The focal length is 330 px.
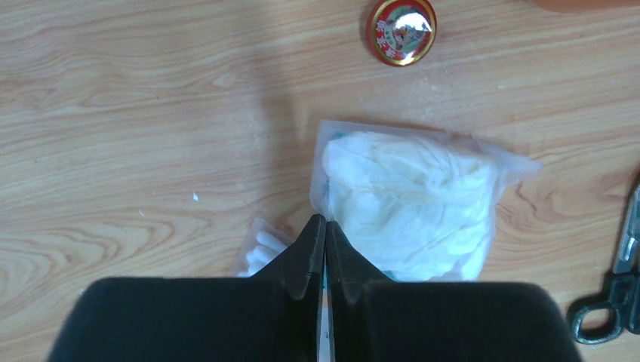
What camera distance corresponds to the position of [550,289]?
17.7cm

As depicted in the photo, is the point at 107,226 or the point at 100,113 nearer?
the point at 100,113

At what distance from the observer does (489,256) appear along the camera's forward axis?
0.167m

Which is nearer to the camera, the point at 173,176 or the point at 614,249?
the point at 173,176

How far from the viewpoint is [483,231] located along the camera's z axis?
146 millimetres

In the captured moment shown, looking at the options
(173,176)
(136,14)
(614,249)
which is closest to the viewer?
(136,14)

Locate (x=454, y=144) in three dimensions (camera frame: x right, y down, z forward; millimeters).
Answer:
(55, -17, 140)

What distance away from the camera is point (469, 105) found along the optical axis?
0.137 meters

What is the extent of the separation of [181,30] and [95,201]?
88 mm

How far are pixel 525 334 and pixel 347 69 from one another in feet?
0.385

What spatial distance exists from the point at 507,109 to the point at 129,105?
0.521 feet

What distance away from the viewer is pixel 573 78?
13.4 centimetres

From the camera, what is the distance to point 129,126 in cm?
13.6

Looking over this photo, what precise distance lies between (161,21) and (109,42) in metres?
0.022

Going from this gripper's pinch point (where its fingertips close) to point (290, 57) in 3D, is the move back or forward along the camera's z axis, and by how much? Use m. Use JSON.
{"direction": "back", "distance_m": 0.021}

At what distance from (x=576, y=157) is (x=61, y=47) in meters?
0.222

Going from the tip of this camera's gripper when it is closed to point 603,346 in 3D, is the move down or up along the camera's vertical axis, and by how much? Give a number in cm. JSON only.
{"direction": "down", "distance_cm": 8.0}

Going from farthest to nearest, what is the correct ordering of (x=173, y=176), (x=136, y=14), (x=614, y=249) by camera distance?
(x=614, y=249) → (x=173, y=176) → (x=136, y=14)

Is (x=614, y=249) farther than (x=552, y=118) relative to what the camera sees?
Yes

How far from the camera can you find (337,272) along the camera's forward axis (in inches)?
3.30

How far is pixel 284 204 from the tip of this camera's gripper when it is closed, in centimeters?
2.1

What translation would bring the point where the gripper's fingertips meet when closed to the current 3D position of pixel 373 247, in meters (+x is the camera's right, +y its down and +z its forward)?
(0.022, 0.010, -0.002)

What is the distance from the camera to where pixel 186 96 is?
0.132 m

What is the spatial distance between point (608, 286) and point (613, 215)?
43mm

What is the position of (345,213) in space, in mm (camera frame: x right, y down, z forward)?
(8, 12, 140)

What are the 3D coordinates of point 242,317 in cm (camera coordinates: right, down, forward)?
(-0.8, 1.3, 3.1)

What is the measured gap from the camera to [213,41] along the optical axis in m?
0.125
